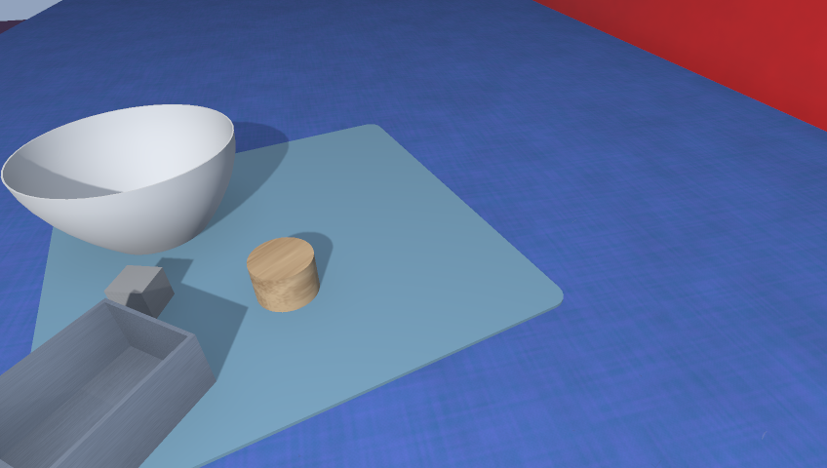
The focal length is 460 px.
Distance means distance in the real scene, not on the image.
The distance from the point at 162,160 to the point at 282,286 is 21.2cm.
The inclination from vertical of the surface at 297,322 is 90 deg.
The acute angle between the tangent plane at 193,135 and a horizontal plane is 69 deg.
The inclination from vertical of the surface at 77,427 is 90 deg.
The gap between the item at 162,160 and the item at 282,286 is 5.8cm.
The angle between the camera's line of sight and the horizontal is 37 deg.
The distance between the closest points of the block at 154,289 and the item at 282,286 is 5.7cm.
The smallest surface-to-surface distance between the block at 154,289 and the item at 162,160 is 2.1cm.
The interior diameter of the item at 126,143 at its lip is 15.0cm.
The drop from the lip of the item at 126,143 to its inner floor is 7.1cm.
